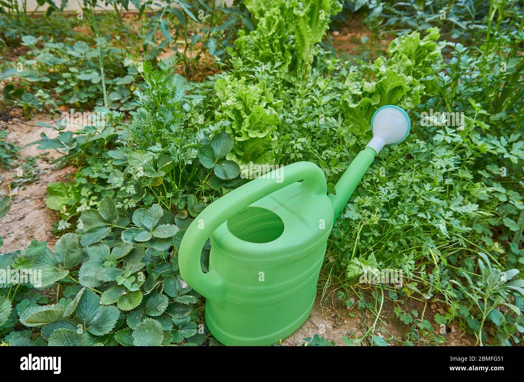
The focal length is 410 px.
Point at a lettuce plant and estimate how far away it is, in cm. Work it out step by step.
Position in the image: (248, 119)
Opposite edges: (230, 75), (264, 163)
Span in pixels = √((264 - 230)² + (163 - 75)²) = 94 px
Actual span ≈ 22.6 cm
Distance from the camera = focal length · actual span / span in pixels = 410 · 22.6 / 94 = 98.6 cm
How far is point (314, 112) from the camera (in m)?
0.996
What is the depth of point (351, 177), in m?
0.855
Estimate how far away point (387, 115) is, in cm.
91.3
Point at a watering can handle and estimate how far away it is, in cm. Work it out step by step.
Position in the image: (230, 209)
Opposite edges: (180, 272), (309, 162)
Span in pixels = √((309 - 180)² + (272 - 162)²) = 170 px
Actual span ≈ 27.9 cm
Distance from the camera = focal length · actual span / span in pixels = 410 · 27.9 / 170 = 67.3 cm
